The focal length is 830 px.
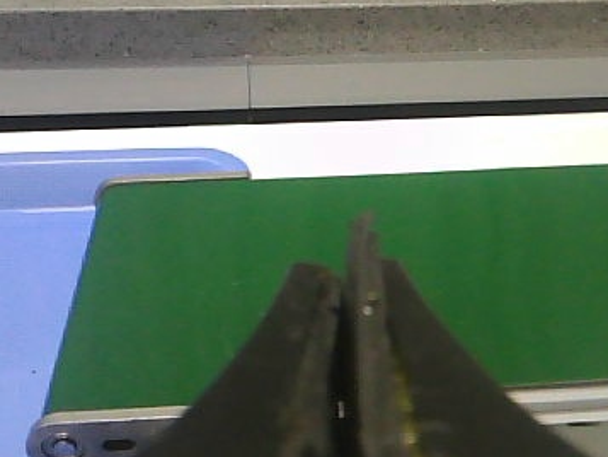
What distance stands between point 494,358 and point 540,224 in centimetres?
9.5

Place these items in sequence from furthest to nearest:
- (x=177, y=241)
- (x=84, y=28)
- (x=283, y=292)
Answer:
1. (x=84, y=28)
2. (x=177, y=241)
3. (x=283, y=292)

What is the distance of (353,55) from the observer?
0.58 metres

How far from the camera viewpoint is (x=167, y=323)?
0.36 m

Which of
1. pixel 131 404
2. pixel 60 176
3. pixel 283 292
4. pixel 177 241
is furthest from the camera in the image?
pixel 60 176

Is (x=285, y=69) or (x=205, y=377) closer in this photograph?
(x=205, y=377)

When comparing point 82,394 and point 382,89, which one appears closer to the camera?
point 82,394

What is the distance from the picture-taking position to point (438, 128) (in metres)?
0.60

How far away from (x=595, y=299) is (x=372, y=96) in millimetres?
282

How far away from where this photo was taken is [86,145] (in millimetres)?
592

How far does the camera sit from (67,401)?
331 millimetres

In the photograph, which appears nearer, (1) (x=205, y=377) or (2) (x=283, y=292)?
(2) (x=283, y=292)

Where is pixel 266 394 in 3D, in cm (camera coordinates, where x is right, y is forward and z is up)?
(-0.4, 8.4, -1.6)

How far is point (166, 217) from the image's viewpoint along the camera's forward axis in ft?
1.38

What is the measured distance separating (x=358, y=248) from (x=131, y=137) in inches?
19.83

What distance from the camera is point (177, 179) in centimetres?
44.5

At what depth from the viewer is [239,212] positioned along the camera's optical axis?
0.42m

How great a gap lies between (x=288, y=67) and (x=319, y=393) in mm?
518

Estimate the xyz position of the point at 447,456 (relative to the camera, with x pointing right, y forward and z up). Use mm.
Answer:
(12, 72, -19)

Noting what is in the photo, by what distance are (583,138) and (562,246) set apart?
0.715 ft

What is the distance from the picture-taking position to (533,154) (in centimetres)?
57.6

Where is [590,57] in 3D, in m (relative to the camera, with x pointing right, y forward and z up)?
(0.207, 0.588, 0.123)

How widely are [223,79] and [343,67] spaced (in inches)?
3.41
